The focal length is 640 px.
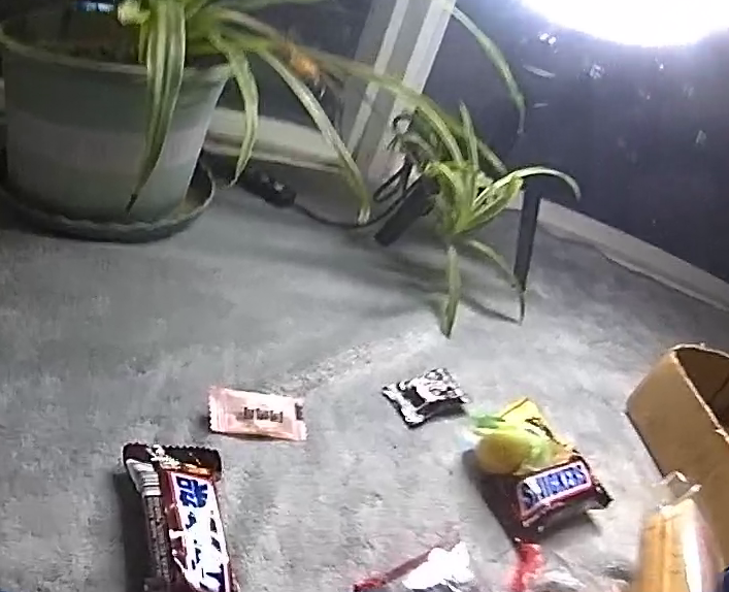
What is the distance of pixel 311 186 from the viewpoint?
1.718 feet

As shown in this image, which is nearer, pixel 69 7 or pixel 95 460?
pixel 95 460

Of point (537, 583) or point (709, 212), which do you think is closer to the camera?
point (537, 583)

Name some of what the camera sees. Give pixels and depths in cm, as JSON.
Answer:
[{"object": "long brown chocolate bar", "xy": [181, 543], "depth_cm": 20.3}, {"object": "yellow-green packet", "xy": [511, 439], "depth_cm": 32.0}]

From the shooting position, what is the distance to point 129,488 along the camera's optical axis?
23.5cm

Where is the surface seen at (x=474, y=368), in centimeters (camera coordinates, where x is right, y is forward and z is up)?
(7.2, 40.4, -4.4)

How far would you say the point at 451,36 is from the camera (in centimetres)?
57.0

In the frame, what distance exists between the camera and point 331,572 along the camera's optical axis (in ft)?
0.79

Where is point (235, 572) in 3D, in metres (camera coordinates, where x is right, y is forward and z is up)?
(-0.047, 0.222, -0.105)

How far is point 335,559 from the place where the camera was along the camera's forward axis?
0.816ft

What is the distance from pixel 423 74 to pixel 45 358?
407 mm

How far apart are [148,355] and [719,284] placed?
0.82 meters

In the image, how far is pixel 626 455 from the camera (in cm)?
40.4

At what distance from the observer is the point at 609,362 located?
0.50 m

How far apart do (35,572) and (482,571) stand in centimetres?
19.8

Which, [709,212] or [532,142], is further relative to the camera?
[709,212]

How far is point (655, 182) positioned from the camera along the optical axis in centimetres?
71.5

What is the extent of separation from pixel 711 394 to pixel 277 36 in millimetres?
435
